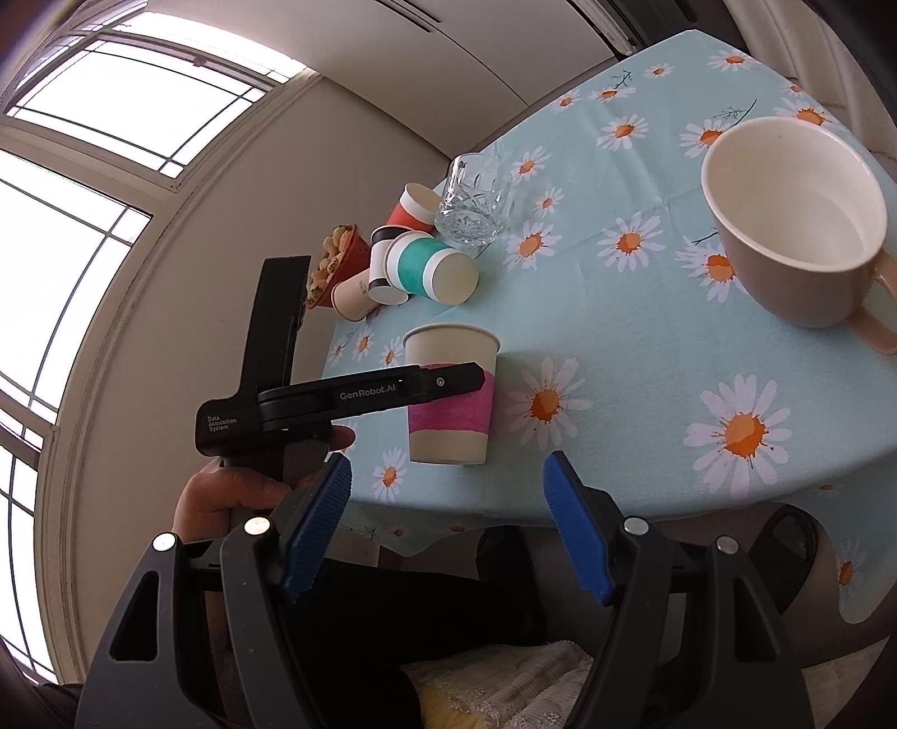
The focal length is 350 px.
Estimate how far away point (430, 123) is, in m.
1.350
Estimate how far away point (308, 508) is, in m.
0.085
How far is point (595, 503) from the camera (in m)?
0.085
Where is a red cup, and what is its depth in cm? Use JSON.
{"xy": [356, 259], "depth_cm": 57.0}
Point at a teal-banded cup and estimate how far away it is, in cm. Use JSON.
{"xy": [425, 267], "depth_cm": 31.9}
